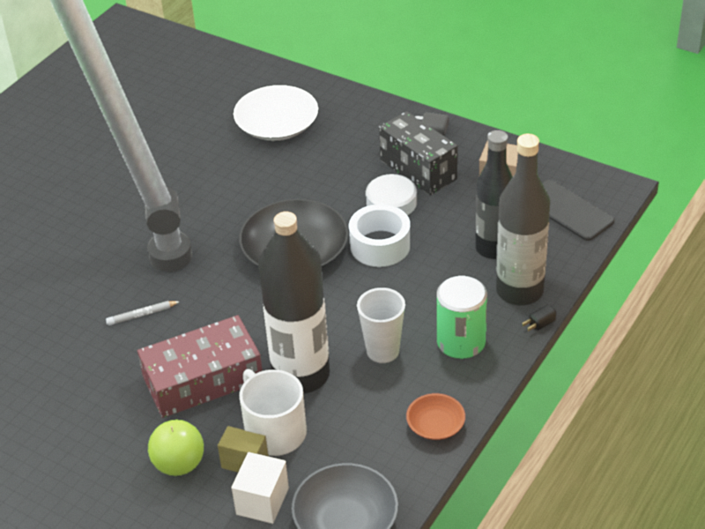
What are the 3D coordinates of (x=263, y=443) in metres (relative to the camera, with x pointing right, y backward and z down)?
(-0.125, -1.928, 0.250)

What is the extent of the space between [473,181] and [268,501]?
78.0 centimetres

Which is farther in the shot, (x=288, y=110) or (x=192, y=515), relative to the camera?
(x=288, y=110)

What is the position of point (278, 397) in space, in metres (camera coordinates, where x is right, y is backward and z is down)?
(-0.108, -2.015, 0.194)

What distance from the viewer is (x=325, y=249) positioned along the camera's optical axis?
2.275 m

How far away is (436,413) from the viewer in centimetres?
201.1

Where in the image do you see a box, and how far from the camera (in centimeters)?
[419,152], 233.3 centimeters

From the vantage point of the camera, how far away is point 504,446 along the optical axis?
2.900m

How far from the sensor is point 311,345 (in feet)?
6.530

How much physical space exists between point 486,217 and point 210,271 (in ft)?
1.506

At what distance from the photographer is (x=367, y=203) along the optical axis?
7.662ft

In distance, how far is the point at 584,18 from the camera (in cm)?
403.4

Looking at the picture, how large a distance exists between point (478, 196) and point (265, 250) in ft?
1.408

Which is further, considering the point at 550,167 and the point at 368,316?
the point at 550,167

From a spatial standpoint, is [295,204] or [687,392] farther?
[295,204]

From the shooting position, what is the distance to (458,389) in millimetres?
2048

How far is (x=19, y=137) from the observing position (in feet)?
8.328

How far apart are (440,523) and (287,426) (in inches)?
36.17
